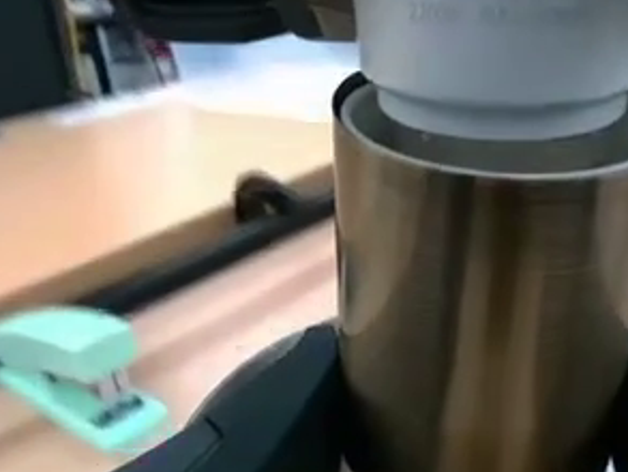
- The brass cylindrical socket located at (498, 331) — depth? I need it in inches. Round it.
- 3 inches
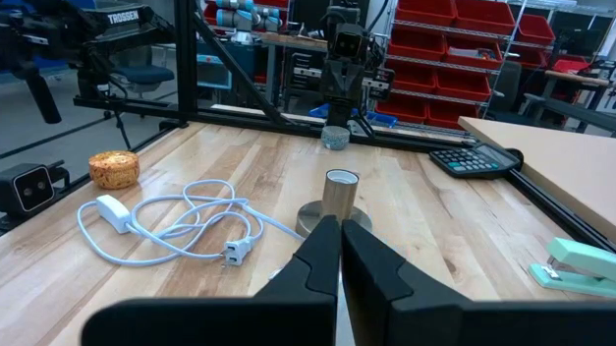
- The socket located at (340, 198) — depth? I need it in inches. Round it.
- 15 inches
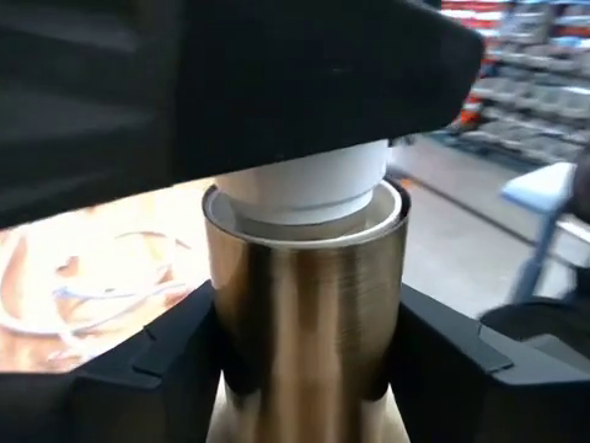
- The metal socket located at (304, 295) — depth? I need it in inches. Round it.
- 3 inches
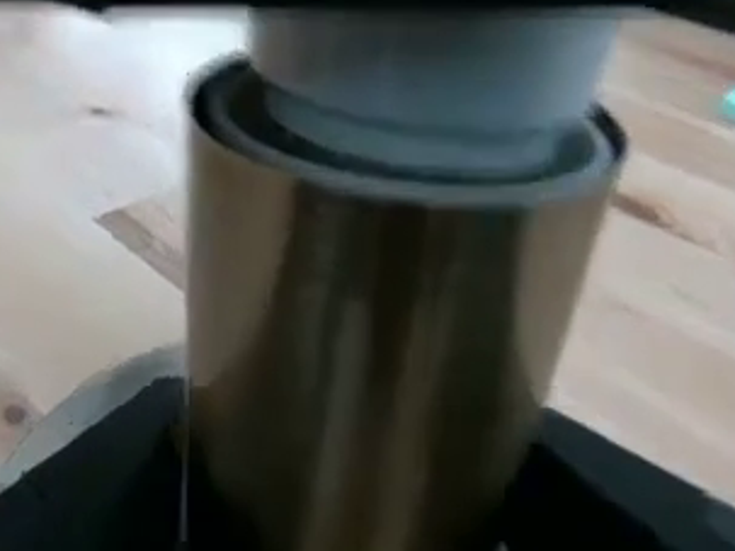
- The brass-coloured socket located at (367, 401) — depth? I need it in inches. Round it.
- 3 inches
